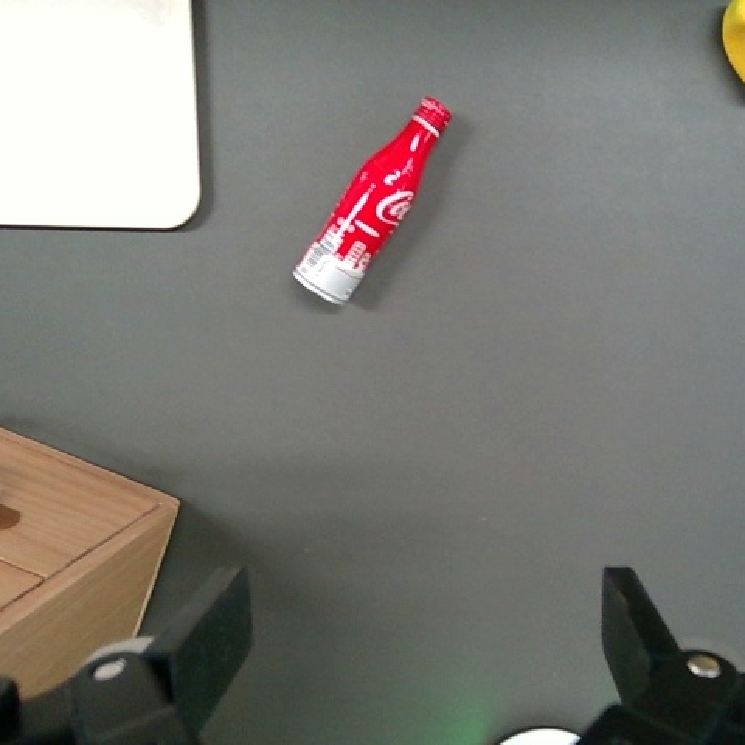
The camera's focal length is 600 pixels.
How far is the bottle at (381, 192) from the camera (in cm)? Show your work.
Actual span ≈ 18.8 cm
Endpoints: (315, 292), (440, 105)
Apparent span = sqrt((440 - 315)^2 + (292 - 105)^2) = 225 px
Depth = focal length * actual span / apparent span = 600 * 18.8 / 225 = 50.1 cm
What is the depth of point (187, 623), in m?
0.114
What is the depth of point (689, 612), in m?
0.593
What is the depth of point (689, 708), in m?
0.085
